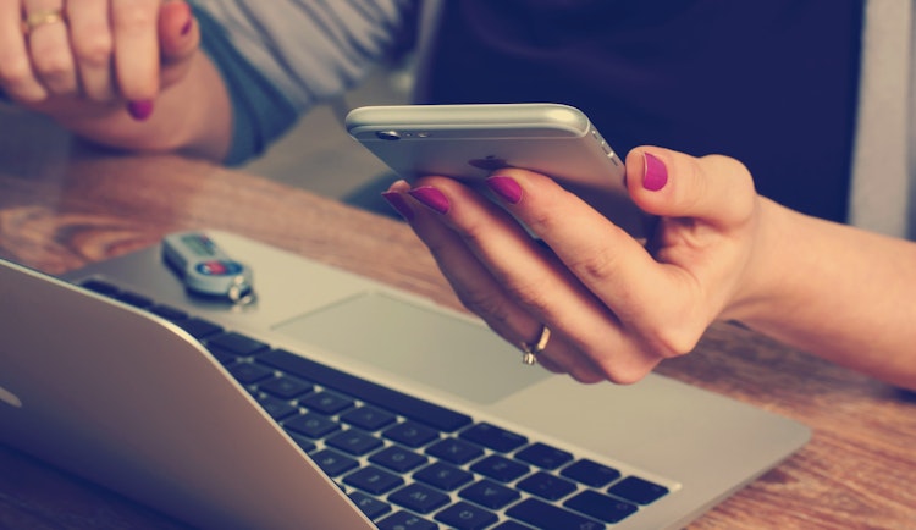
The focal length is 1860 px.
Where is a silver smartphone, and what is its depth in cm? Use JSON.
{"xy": [500, 147], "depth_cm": 48.6}
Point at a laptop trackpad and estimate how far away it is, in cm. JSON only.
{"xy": [418, 346], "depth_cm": 62.1}
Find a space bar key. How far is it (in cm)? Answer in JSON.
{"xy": [367, 391], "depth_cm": 57.2}
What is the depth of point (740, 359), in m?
0.65
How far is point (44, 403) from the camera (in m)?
0.50
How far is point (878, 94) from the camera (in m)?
0.76
